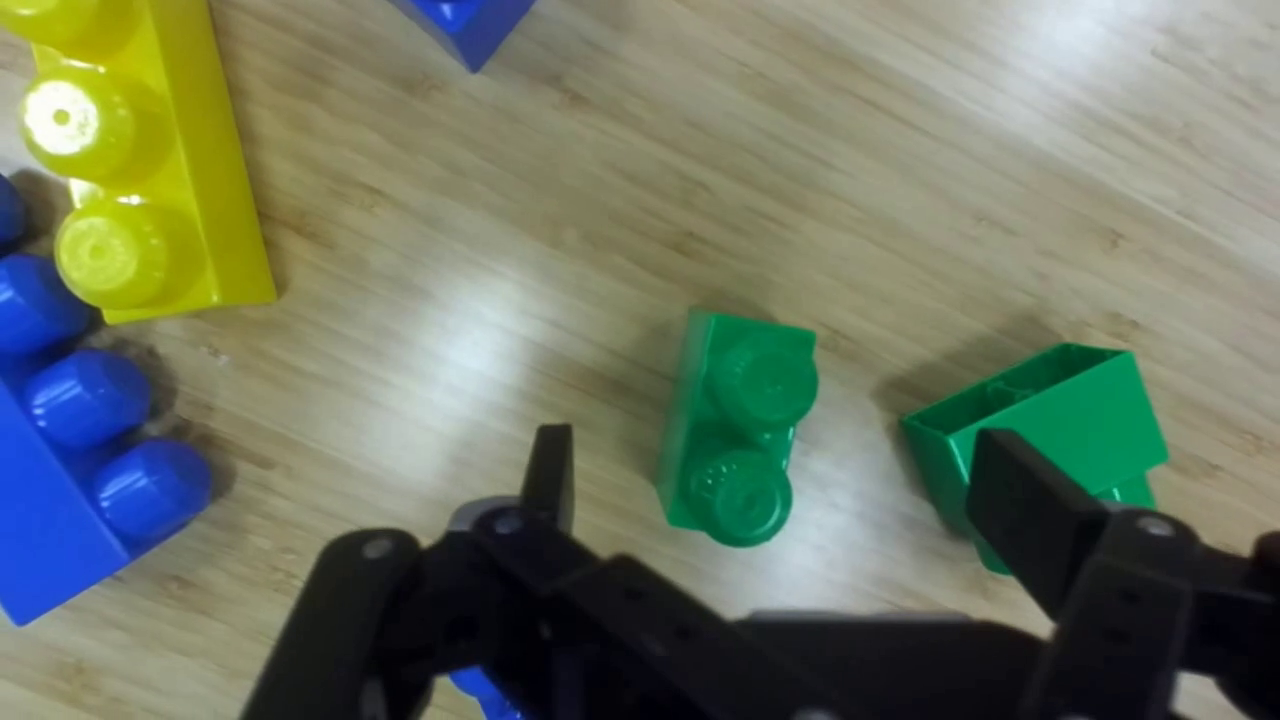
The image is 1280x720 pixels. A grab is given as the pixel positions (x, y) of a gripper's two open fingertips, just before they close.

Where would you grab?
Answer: [[644, 402], [820, 439]]

